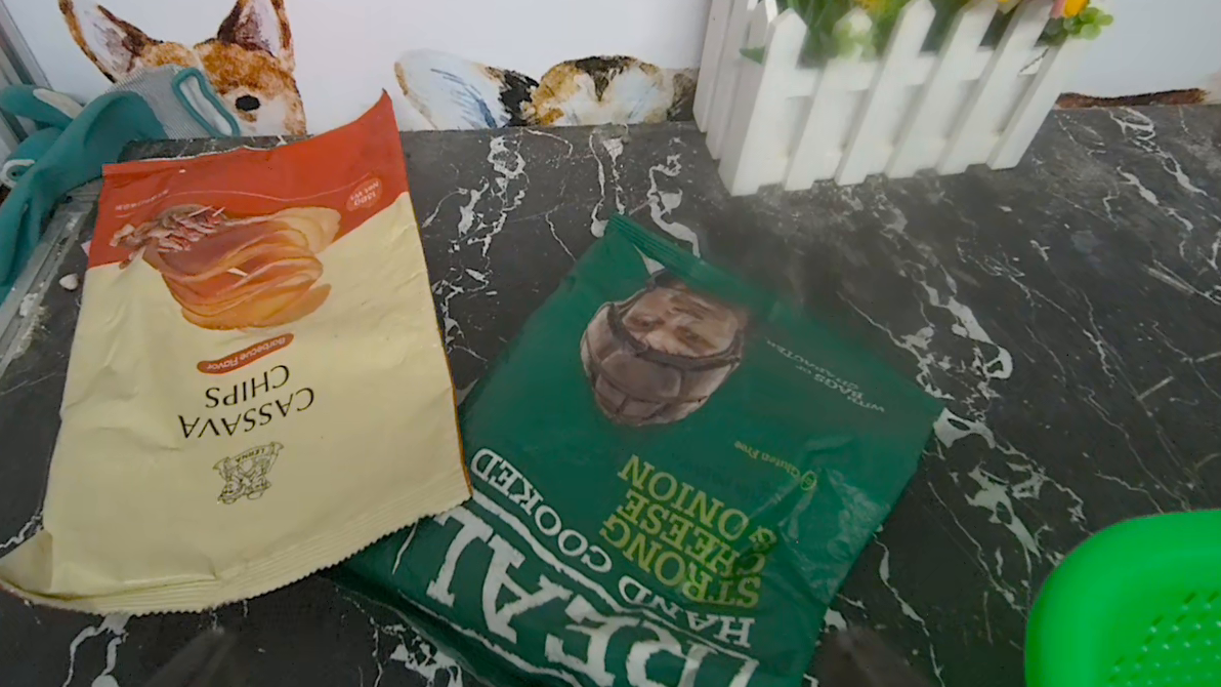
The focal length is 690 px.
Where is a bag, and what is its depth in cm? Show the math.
Pixel: (695, 449)
Endpoints: (470, 394), (825, 611)
Span in the image = √((825 - 470)² + (611 - 394)²) = 416 px
Actual span ≈ 16.5 cm
Depth = focal length × actual span / span in the image = 690 × 16.5 / 416 = 27.4 cm
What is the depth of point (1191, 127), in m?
0.491
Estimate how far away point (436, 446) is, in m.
0.295
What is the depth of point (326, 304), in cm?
37.9
